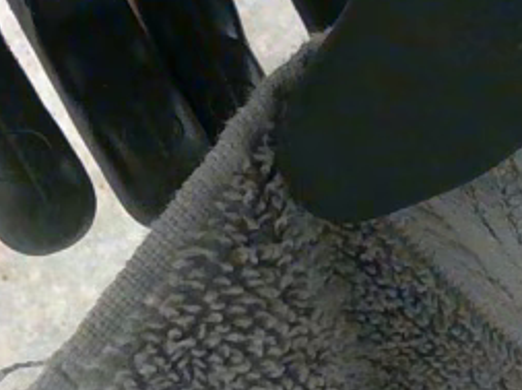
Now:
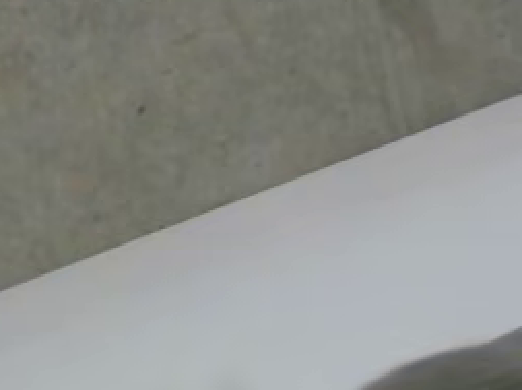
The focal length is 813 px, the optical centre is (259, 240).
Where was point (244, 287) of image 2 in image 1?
out of view
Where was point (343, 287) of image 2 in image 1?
out of view
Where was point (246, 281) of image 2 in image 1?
out of view
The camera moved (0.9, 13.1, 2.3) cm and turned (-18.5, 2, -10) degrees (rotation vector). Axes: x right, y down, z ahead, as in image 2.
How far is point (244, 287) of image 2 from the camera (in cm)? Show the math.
Same point in image 1: out of view, so can't triangulate
Estimated depth ≈ 51.0 cm
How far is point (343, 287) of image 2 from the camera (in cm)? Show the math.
Same point in image 1: out of view, so can't triangulate
Estimated depth ≈ 46.3 cm
